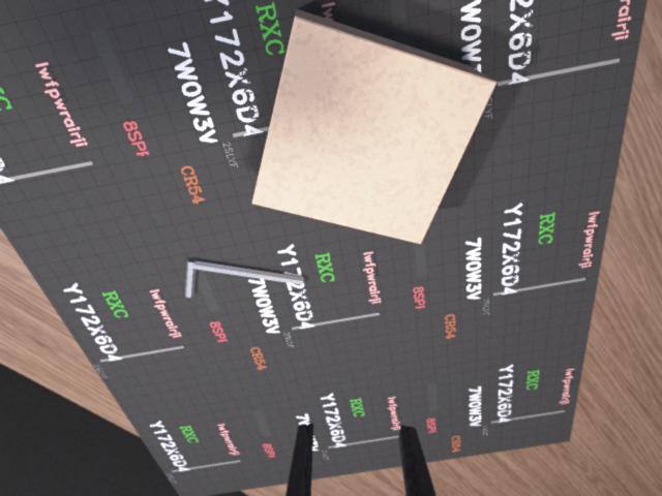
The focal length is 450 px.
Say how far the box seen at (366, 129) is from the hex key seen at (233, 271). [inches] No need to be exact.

approximately 6 inches

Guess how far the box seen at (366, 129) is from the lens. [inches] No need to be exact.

approximately 9 inches

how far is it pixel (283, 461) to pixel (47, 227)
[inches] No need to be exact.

approximately 12 inches

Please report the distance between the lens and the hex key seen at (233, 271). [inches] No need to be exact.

approximately 13 inches

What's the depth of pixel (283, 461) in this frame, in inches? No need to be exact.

approximately 18 inches

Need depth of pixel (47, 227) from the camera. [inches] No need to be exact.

approximately 12 inches

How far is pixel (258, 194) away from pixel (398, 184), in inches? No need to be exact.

approximately 3 inches

